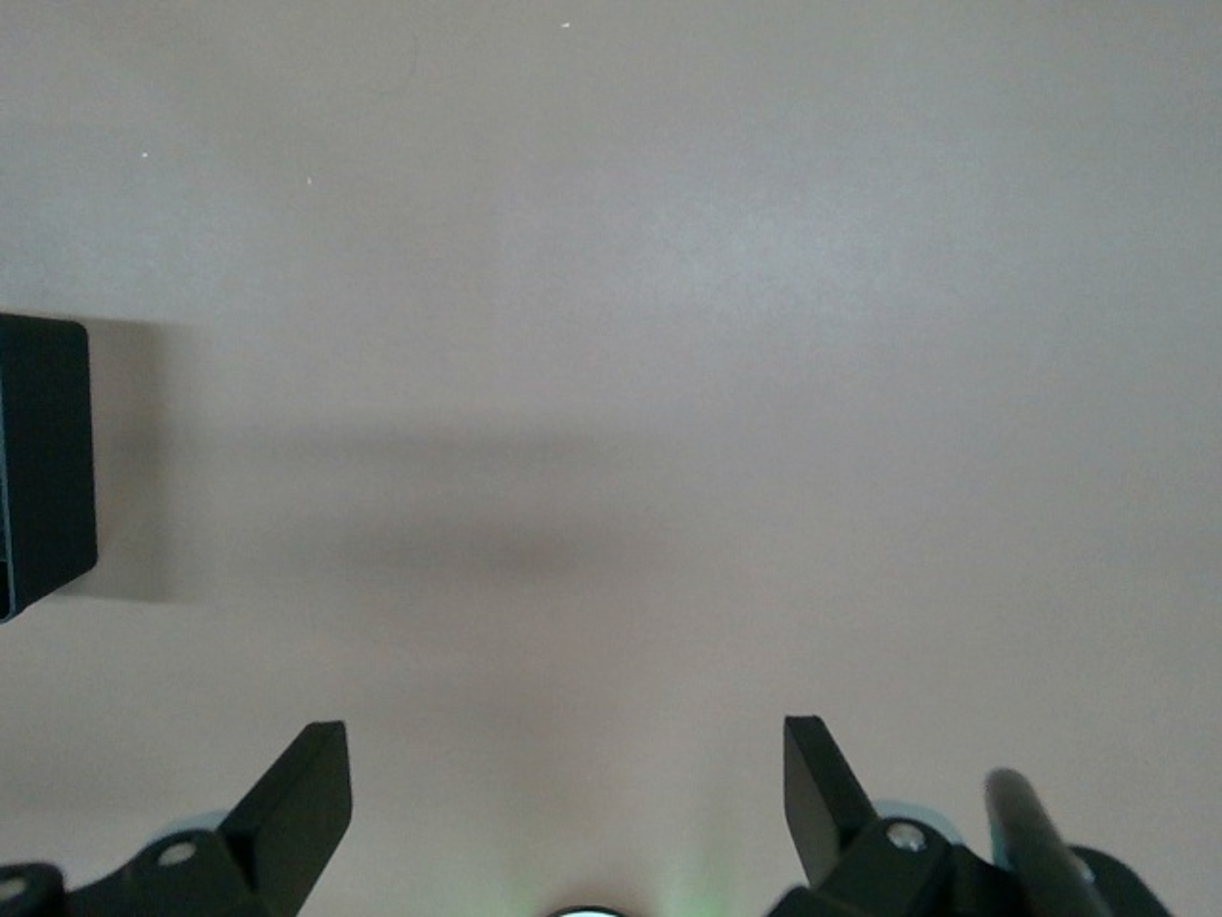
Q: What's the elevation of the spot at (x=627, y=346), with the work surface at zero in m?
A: 0.00 m
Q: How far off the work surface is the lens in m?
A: 0.62 m
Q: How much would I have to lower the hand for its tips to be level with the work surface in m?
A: 0.47 m
